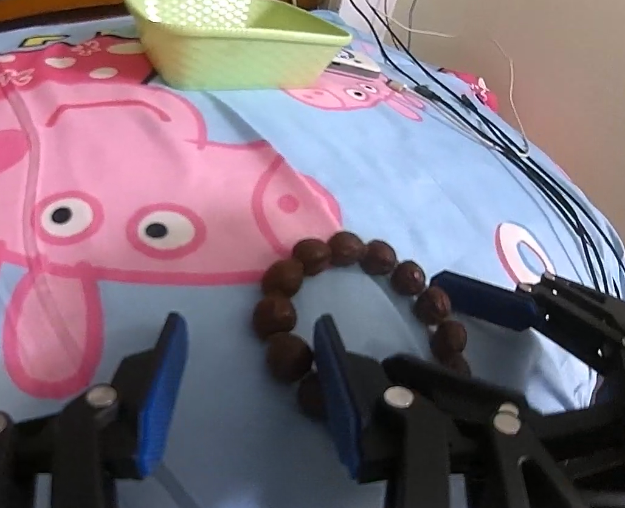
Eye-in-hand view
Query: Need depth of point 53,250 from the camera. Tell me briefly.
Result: Close to 4.9 in.
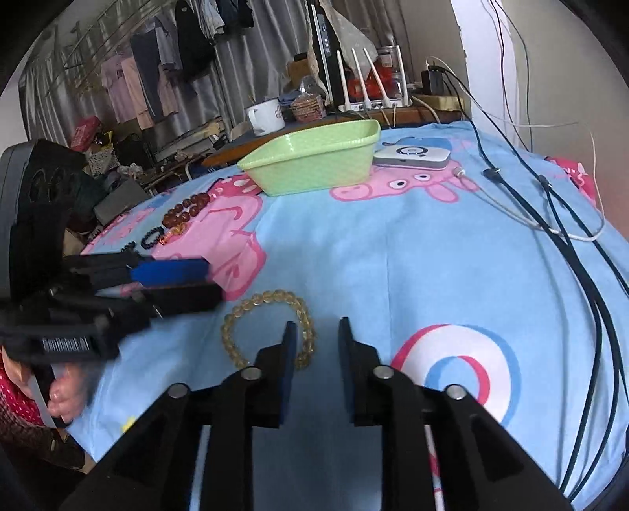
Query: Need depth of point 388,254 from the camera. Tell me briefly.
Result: Close to 6.3 in.
